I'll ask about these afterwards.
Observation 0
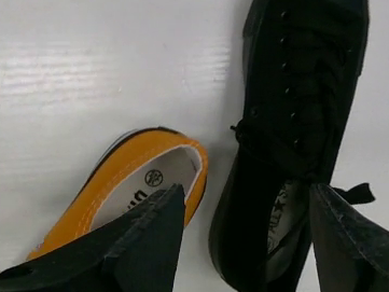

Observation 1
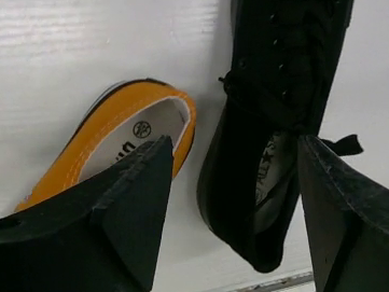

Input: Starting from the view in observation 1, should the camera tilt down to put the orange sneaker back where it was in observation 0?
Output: No.
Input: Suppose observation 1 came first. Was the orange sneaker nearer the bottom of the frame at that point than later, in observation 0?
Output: No.
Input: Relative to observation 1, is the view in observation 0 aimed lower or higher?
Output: Higher.
